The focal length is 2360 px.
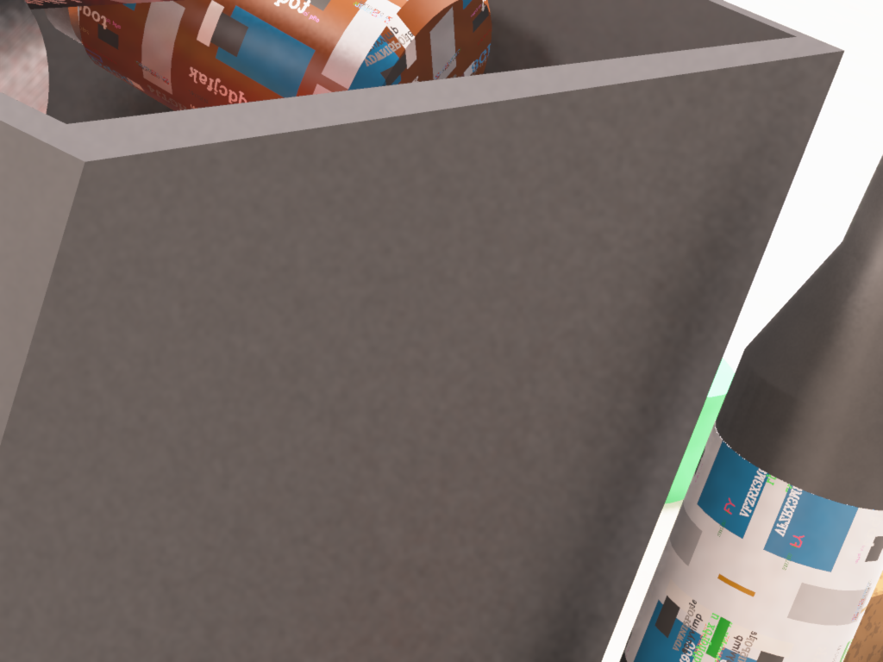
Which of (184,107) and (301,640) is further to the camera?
(184,107)

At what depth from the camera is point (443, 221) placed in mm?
473

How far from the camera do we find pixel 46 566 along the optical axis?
38.4 cm

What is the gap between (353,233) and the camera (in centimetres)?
43.5

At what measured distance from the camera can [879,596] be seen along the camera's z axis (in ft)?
2.612

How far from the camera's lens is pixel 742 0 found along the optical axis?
2370mm

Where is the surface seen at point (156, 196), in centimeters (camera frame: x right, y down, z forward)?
(-4.4, -2.1, 36.3)

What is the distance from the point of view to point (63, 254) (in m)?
0.345

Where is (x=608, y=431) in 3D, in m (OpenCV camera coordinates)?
(0.046, 0.028, 0.648)

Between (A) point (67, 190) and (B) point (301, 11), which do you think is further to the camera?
(B) point (301, 11)

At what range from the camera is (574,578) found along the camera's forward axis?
684mm

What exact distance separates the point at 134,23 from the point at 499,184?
0.220 meters

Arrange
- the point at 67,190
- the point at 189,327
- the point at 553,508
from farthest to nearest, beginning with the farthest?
the point at 553,508 → the point at 189,327 → the point at 67,190

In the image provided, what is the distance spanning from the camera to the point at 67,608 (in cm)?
39.8

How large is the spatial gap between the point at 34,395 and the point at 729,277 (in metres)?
0.367

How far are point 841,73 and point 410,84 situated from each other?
1.730m

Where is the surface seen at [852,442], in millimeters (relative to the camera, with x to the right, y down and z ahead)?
(112, 30, 640)

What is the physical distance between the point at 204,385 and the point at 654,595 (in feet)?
0.987

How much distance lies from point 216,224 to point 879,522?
0.319 metres

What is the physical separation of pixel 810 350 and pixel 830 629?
82mm

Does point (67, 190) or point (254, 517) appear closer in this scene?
point (67, 190)

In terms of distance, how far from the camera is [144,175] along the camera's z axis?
35.6 centimetres

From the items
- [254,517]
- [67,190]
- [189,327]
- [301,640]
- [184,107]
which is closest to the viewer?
[67,190]
